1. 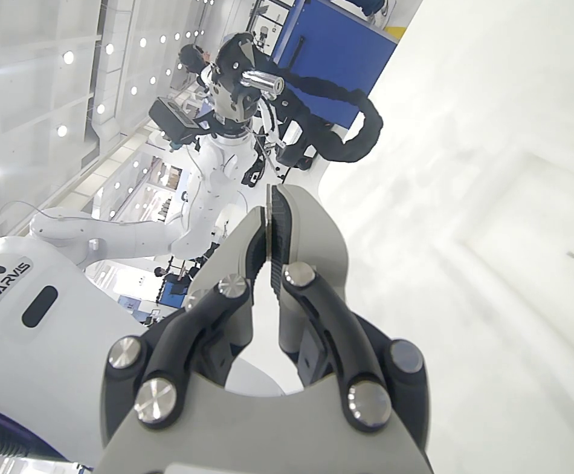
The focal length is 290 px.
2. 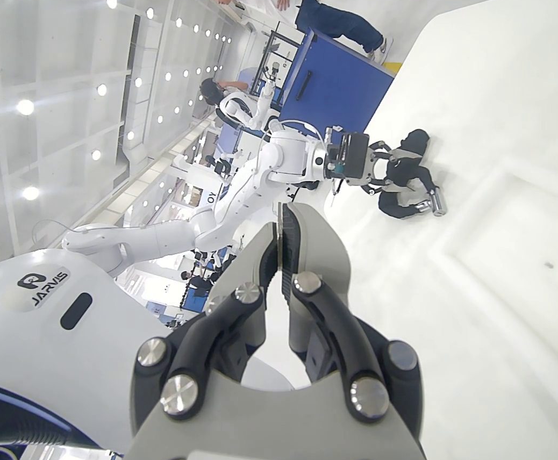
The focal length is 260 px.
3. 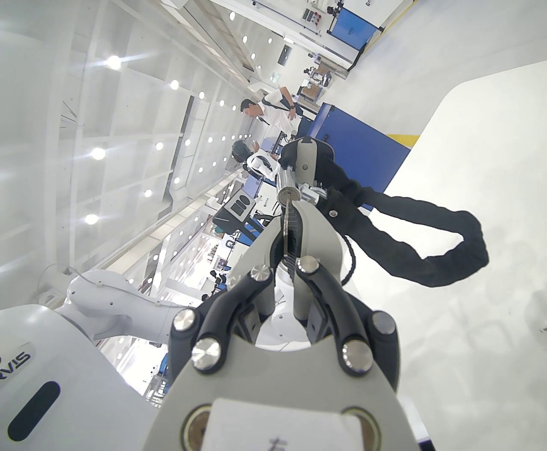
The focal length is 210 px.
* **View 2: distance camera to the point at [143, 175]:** 535.6 cm.
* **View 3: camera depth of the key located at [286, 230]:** 12.0 cm.
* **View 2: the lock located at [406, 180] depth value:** 45.3 cm.
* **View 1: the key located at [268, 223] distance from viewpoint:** 12.1 cm.
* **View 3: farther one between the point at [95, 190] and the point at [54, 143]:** The point at [95, 190].
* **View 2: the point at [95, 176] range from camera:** 451.5 cm.
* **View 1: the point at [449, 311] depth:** 37.6 cm.
